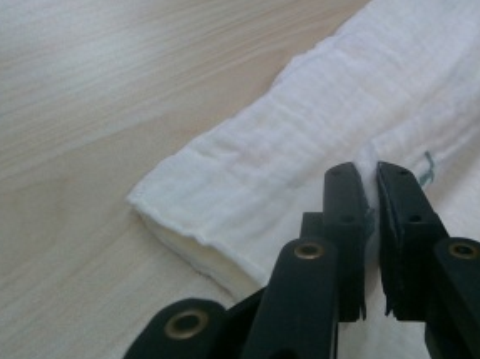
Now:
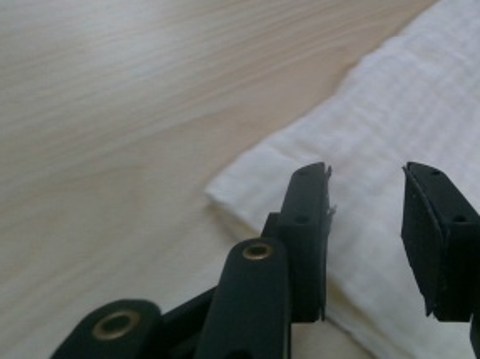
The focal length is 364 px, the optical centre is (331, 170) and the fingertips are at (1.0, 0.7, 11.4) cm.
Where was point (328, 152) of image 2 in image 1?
[247, 149]
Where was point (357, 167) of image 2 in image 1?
[276, 162]
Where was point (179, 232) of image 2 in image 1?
[102, 242]
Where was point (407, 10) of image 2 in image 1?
[347, 11]
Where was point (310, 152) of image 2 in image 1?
[229, 150]
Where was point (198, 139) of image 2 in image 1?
[122, 147]
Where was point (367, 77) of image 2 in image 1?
[292, 76]
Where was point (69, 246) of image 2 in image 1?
out of view
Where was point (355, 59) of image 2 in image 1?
[287, 60]
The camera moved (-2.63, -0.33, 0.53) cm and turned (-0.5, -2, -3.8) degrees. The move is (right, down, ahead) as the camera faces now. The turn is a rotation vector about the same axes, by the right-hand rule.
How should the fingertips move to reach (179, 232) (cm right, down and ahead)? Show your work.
In image 1: (102, 242)
Lens distortion: small
Without the rotation = (102, 242) rotated by (0.5, 2, 3.8) degrees = (116, 223)
Parallax in x = 116 - 179 = -63 px
Pixels from centre = 116 - 331 = -215 px
Depth = (focal length * move right - pixels from centre * move ahead) / parallax = (364 * (-2.63) - (-215) * 0.53) / (-63) = (-957.32 - (-113.95)) / (-63) = -843.37 / (-63) = 13.4 cm
Right of the camera = (x - centre x) * depth / focal length = (179 - 331) * 13.4 / 364 = -5.6 cm
Down from the camera = (y - centre y) * depth / focal length = (232 - 170) * 13.4 / 364 = 2.3 cm
From the fingertips = (right, down, depth) - fingertips = (-5.6, 2.3, 13.4) - (1.0, 0.7, 11.4) = (-6.6, 1.6, 2.0) cm
Would closing now pinch that exact spot? no
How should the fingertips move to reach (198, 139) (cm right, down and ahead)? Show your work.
In image 1: (122, 147)
Lens distortion: small
Without the rotation = (122, 147) rotated by (0.5, 2, 3.8) degrees = (140, 131)
Parallax in x = 140 - 198 = -58 px
Pixels from centre = 140 - 331 = -191 px
Depth = (focal length * move right - pixels from centre * move ahead) / parallax = (364 * (-2.63) - (-191) * 0.53) / (-58) = (-957.32 - (-101.23)) / (-58) = -856.09 / (-58) = 14.8 cm
Right of the camera = (x - centre x) * depth / focal length = (198 - 331) * 14.8 / 364 = -5.4 cm
Down from the camera = (y - centre y) * depth / focal length = (139 - 170) * 14.8 / 364 = -1.3 cm
From the fingertips = (right, down, depth) - fingertips = (-5.4, -1.3, 14.8) - (1.0, 0.7, 11.4) = (-6.4, -2.0, 3.4) cm
Would closing now pinch that exact spot? no
